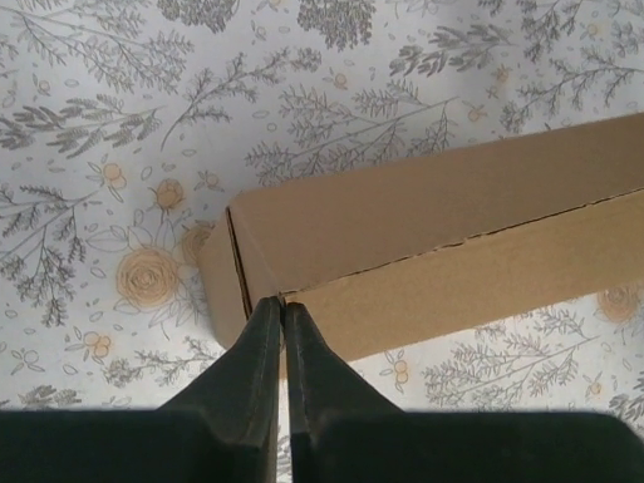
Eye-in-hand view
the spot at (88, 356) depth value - 33.1 cm
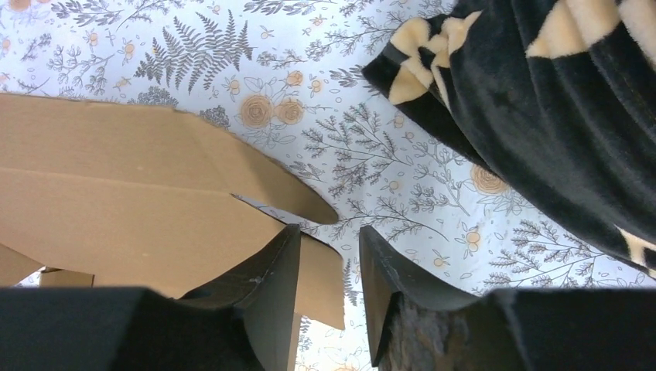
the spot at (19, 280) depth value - 31.4 cm
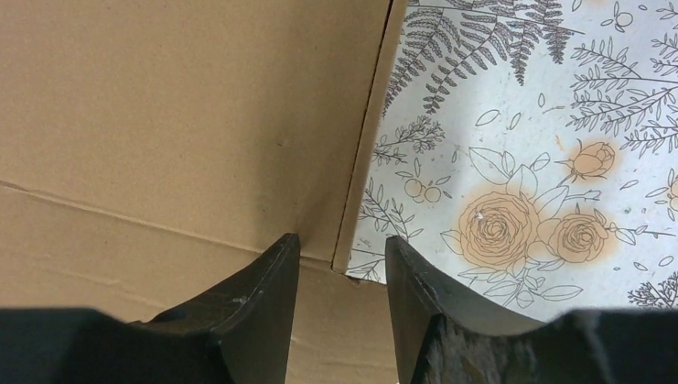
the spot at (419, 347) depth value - 8.3 cm
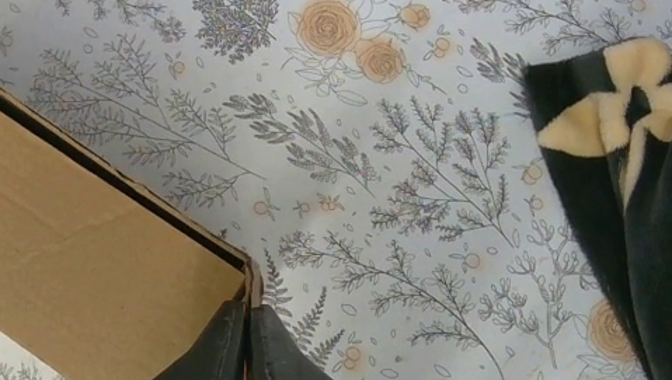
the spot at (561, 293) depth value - 39.0 cm
